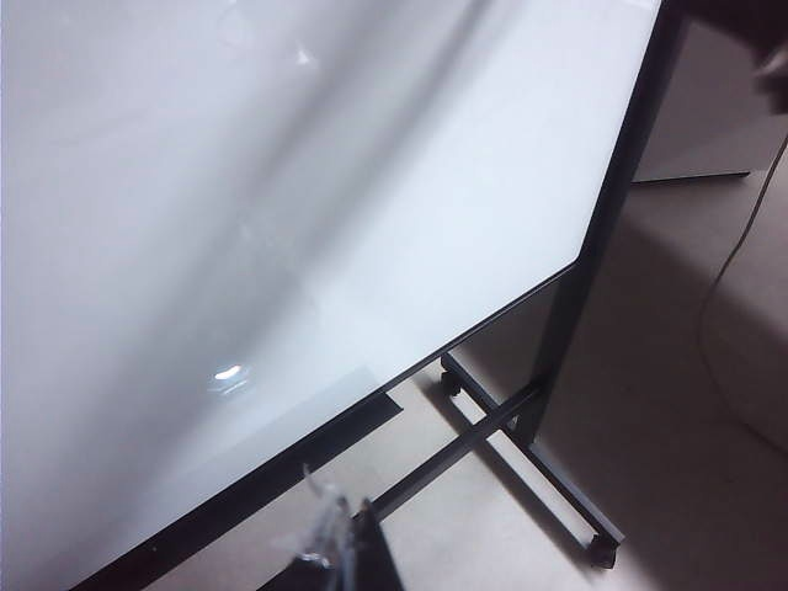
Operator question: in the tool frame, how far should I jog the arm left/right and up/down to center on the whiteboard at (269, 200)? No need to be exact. 8 cm left, 4 cm down
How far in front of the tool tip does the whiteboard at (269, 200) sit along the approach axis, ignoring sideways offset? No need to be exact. 27 cm
